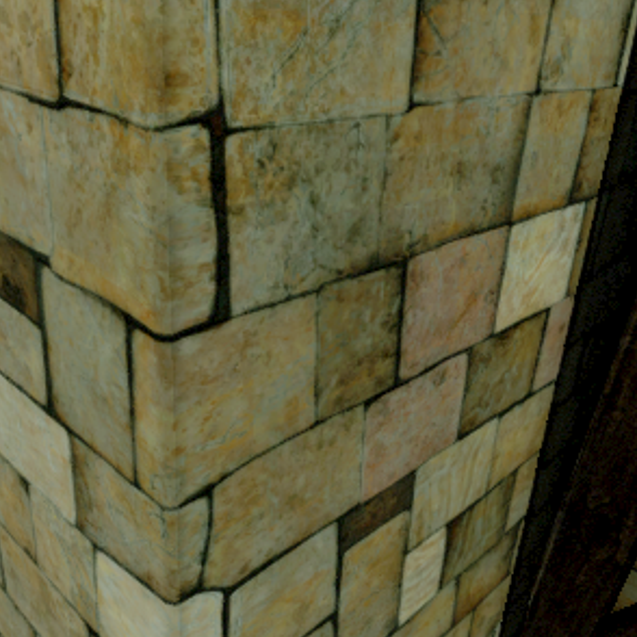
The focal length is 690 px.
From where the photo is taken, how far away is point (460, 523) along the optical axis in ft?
8.48

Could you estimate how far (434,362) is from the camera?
6.67 feet

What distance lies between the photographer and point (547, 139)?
208 centimetres

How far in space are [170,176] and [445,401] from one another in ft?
4.20

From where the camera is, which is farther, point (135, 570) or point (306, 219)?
point (135, 570)

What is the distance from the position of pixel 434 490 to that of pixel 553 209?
1.00 metres

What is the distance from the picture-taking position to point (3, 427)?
6.60 ft

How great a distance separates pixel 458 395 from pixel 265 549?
839 mm

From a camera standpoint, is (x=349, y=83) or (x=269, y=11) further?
(x=349, y=83)

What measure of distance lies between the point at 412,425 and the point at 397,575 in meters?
0.63

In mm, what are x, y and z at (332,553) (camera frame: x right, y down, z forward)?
(41, 690, 1963)

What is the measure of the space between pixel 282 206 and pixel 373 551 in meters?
1.25

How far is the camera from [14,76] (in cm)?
142

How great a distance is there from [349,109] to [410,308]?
0.59 meters

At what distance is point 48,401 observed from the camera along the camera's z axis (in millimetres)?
1721

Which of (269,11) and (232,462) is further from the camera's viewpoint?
(232,462)

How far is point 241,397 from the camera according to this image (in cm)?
147

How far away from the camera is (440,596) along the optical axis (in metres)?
2.70

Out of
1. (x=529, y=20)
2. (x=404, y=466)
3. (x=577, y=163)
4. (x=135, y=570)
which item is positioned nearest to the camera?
(x=135, y=570)

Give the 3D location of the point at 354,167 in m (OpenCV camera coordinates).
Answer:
(0.07, -0.31, 1.51)

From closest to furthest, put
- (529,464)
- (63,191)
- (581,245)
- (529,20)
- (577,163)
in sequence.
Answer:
1. (63,191)
2. (529,20)
3. (577,163)
4. (581,245)
5. (529,464)

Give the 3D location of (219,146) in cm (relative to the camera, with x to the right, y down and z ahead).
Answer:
(-17, -29, 123)

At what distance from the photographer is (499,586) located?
3.19 meters
